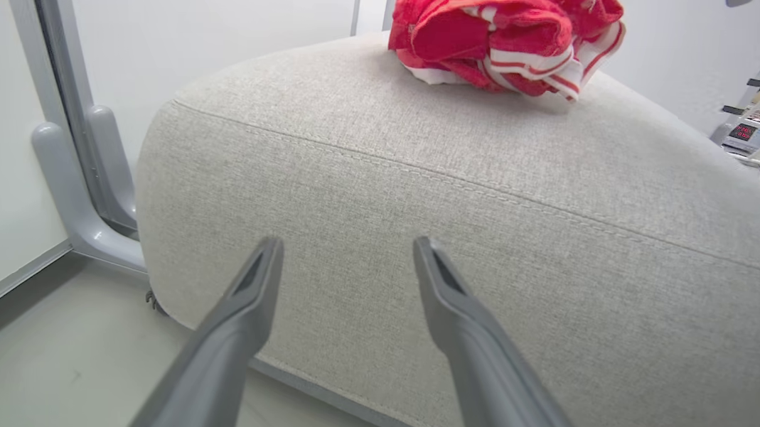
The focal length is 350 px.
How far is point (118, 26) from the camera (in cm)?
46.2
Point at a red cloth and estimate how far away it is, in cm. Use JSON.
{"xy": [522, 33], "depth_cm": 22.1}
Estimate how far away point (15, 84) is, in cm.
36.4
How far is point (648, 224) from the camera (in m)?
0.193
